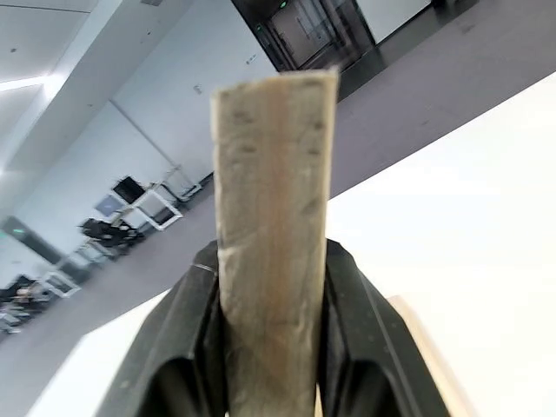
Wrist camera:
Question: How far from the held leg at (274, 252) is point (262, 337) (metres)?
Answer: 0.020 m

Question: State how much farther from the camera point (460, 389) is than point (306, 214). [metres]
Answer: 0.110 m

Question: What distance is there between point (225, 321) and point (306, 214) (metres)?
Answer: 0.032 m

Question: Tell me how far it is between point (393, 265) and point (460, 389). [metres]
Answer: 0.125 m

Question: Tell me the distance from the viewpoint to the held leg at (274, 252). [metres]
Answer: 0.060 m

